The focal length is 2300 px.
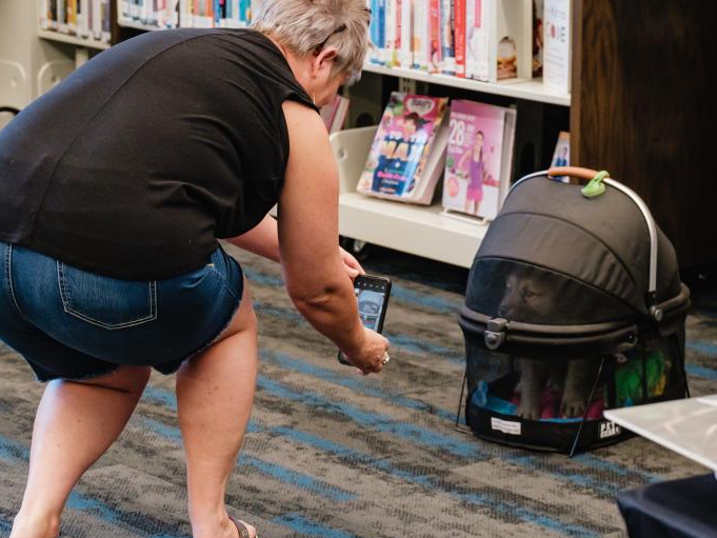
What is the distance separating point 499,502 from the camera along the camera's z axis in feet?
13.9

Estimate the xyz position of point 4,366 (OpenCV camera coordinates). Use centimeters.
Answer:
(-85, 24, 555)

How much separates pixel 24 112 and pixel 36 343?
35cm

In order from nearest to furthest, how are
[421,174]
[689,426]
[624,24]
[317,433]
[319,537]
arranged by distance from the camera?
[689,426] → [319,537] → [317,433] → [624,24] → [421,174]

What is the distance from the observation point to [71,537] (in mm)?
3954

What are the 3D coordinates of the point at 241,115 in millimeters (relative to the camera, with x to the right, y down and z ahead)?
(-167, -220, 3300)

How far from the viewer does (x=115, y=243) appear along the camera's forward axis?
3.20 metres

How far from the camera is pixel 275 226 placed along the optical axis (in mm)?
3892

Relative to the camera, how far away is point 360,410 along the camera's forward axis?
5.08 metres

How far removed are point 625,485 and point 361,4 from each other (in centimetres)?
124

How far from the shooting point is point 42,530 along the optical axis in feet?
11.5

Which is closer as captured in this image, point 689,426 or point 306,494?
point 689,426

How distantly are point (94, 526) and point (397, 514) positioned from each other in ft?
1.78

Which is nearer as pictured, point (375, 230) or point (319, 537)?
point (319, 537)

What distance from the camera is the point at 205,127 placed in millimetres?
3279

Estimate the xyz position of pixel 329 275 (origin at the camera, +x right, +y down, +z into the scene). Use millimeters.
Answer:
(-44, 9, 3447)

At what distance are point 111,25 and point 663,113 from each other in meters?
2.89

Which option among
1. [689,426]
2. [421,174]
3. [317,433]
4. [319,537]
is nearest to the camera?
[689,426]

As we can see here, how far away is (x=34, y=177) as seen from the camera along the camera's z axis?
10.6 feet

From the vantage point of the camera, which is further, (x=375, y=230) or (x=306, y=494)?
(x=375, y=230)

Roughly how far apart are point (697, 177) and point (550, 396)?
2039mm

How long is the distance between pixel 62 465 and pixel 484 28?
3.08m

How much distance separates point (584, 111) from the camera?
5919mm
